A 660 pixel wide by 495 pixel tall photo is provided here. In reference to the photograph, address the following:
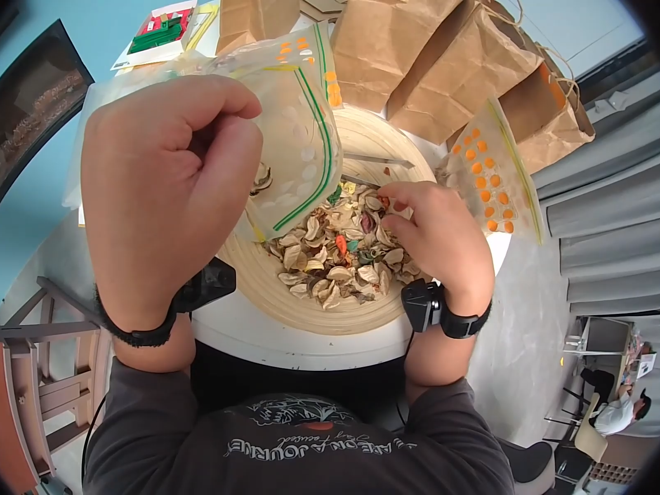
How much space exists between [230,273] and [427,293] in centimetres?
18.0

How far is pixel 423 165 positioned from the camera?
329mm

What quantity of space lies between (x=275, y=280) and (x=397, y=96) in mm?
329

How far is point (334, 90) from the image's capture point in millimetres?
243

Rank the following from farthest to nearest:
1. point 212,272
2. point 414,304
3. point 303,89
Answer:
1. point 414,304
2. point 303,89
3. point 212,272

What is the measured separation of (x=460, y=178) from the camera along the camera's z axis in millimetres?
306

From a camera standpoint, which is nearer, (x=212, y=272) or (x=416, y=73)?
(x=212, y=272)

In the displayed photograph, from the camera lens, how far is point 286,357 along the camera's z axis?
0.293 m

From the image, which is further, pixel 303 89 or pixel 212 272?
pixel 303 89

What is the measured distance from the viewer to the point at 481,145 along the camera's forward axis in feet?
0.835

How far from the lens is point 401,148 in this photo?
330 mm

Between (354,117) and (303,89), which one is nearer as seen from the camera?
(303,89)

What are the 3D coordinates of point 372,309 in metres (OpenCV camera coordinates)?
(0.050, 0.072, 0.288)

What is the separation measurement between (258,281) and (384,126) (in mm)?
265

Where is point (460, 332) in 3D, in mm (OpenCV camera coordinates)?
(136, 87, 226)

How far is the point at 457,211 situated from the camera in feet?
0.666

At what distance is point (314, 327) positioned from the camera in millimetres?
262

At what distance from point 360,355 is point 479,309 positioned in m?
0.171

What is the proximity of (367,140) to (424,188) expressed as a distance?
150mm

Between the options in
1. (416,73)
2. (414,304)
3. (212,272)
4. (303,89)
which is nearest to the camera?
(212,272)

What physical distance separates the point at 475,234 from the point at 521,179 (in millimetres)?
103

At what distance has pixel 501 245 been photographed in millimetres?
417

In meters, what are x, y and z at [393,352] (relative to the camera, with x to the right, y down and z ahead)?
(0.091, 0.147, 0.329)
